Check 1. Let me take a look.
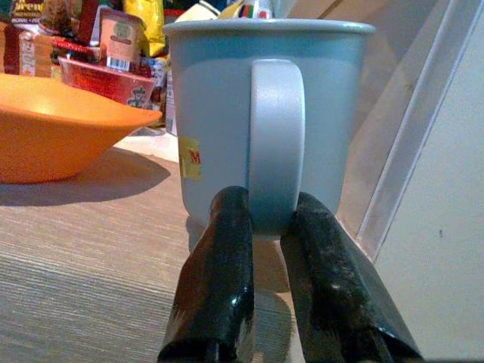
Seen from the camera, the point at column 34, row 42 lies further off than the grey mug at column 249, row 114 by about 427 millimetres.
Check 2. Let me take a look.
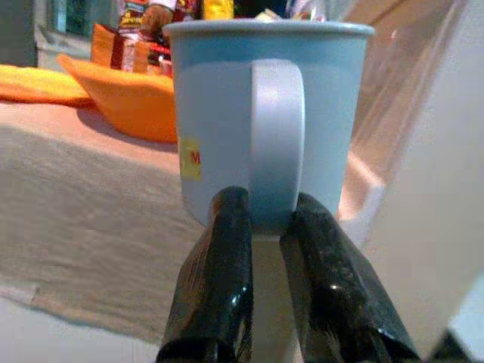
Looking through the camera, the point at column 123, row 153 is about 259 millimetres away.
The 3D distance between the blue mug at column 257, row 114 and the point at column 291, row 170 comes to 17 millimetres.
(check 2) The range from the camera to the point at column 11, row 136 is 255 millimetres.
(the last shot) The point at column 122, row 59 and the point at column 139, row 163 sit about 520 millimetres from each other.
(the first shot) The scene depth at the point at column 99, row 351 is 148 millimetres.
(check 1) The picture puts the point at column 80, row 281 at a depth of 137 millimetres.
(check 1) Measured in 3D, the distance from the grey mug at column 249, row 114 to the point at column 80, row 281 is 108 millimetres.
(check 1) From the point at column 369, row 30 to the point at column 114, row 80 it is 365 millimetres.
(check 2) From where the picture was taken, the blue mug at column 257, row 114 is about 82 millimetres away.
